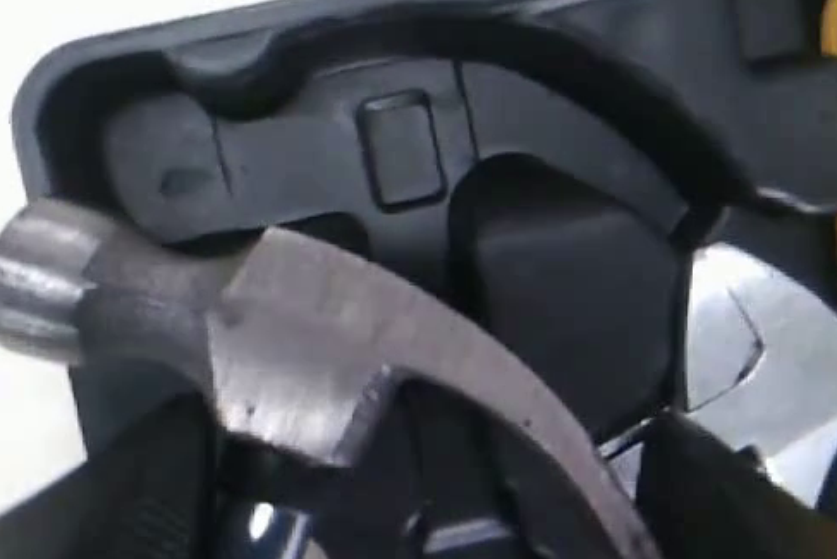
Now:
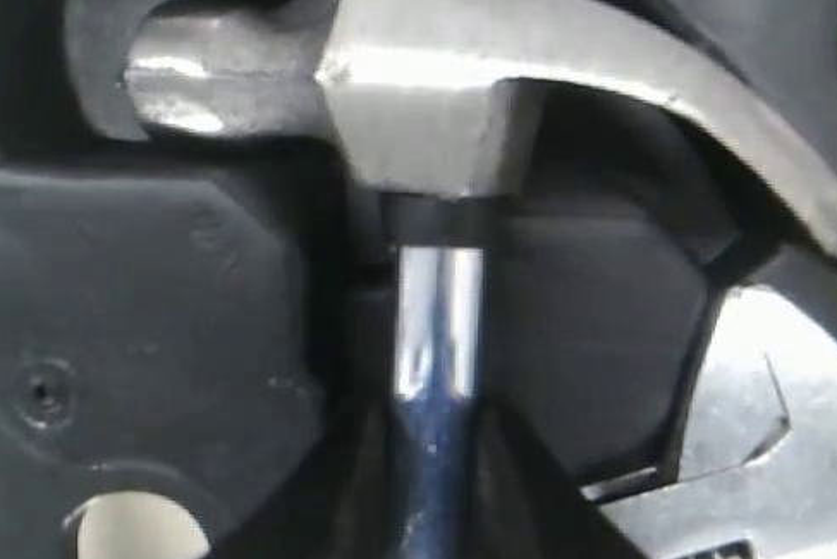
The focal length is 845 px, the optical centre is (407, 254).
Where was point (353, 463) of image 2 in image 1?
on the gripper
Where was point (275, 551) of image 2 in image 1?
on the gripper
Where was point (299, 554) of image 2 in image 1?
on the gripper
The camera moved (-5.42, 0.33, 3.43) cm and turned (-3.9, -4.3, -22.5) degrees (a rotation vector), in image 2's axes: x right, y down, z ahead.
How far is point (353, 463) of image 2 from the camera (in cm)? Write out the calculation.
Match in image 1: it moves with the camera, so can't triangulate
Depth by eye: about 9.6 cm
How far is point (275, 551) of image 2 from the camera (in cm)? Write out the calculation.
Match in image 1: it moves with the camera, so can't triangulate
Depth by eye: about 7.7 cm
